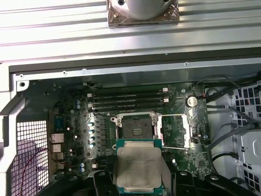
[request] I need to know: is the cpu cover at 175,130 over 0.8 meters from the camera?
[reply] no
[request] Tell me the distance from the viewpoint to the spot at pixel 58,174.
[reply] 0.302 meters
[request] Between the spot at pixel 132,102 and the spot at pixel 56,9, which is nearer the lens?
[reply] the spot at pixel 132,102
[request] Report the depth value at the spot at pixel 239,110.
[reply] 0.318 meters
